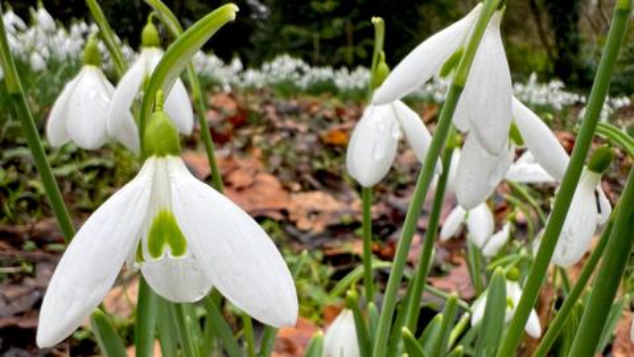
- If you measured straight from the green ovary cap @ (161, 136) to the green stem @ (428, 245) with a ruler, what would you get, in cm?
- 7.8 cm
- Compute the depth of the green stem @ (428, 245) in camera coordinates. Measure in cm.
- 21.5 cm
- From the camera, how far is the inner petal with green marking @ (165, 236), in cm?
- 15.0 cm
